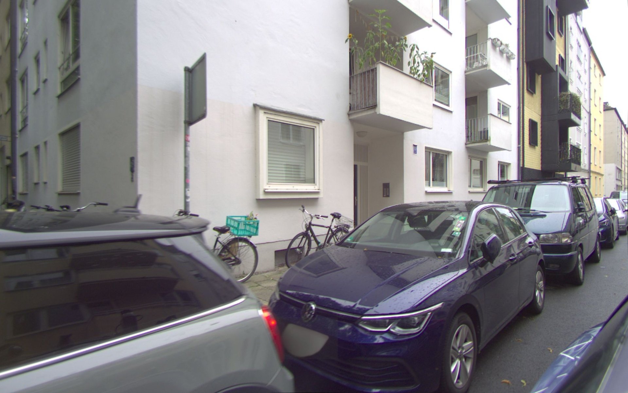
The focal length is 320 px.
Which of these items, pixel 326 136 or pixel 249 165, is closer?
pixel 249 165

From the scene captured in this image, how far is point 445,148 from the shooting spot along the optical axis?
1101cm

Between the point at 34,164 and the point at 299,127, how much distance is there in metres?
8.71

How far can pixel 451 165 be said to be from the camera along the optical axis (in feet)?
37.5

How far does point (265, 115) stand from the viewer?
586 centimetres

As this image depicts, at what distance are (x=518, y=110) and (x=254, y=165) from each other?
16.1 meters

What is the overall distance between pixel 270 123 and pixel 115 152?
272 cm

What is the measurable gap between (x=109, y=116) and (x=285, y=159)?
3.16 m

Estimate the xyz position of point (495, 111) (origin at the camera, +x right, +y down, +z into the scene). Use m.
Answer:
(8.09, -3.42, 14.17)

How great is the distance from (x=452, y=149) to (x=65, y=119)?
441 inches

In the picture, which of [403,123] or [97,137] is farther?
[403,123]

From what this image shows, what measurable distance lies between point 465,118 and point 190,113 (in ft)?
43.6

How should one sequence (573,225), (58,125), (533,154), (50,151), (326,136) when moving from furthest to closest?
(533,154) > (50,151) > (58,125) > (326,136) > (573,225)

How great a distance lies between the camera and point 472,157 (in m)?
12.8

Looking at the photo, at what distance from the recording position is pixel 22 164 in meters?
12.1

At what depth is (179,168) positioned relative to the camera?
4.94 meters

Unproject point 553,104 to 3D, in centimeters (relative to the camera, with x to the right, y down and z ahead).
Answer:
(1466, -510, 1955)

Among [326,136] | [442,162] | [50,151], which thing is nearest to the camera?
[326,136]

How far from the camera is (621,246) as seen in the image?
9629 mm

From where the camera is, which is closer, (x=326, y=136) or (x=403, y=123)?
(x=326, y=136)

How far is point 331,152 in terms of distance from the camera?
7.19 meters

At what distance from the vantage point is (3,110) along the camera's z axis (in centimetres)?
1547

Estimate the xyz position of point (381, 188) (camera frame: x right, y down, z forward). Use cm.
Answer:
(216, -13, 983)
